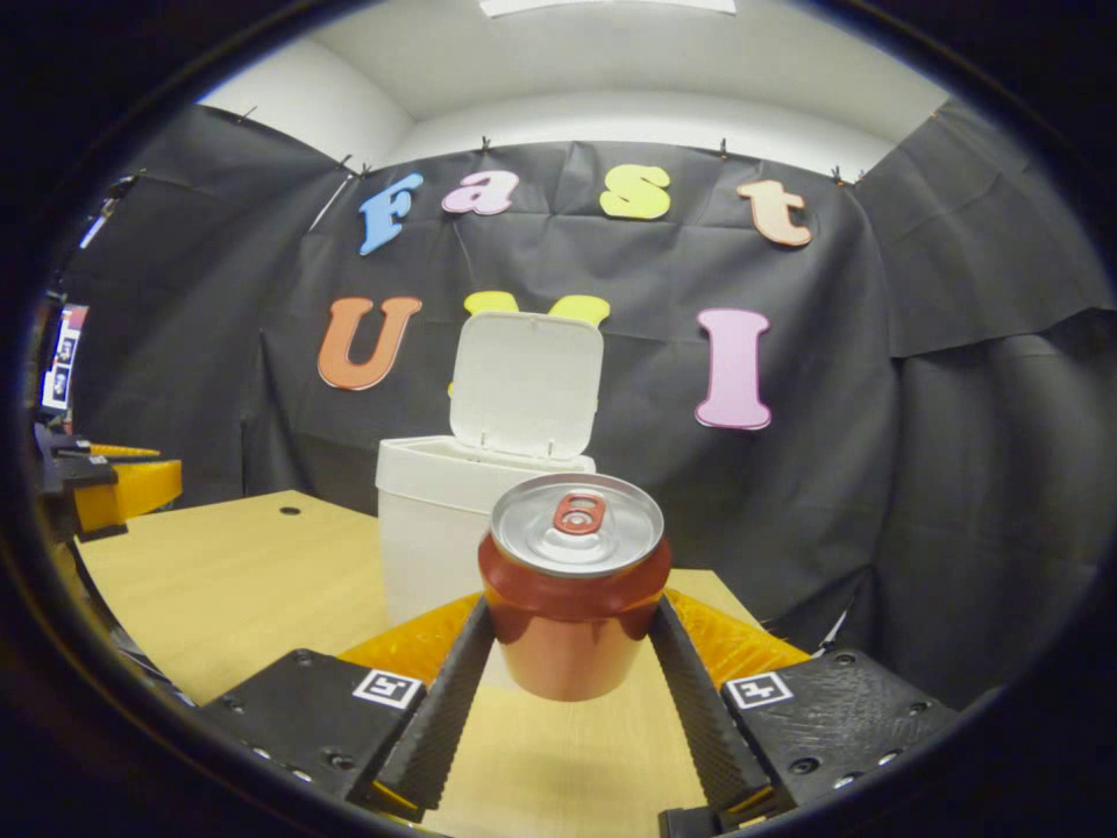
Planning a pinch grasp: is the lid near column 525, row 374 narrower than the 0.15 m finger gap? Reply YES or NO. NO
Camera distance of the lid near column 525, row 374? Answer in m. roughly 0.475 m
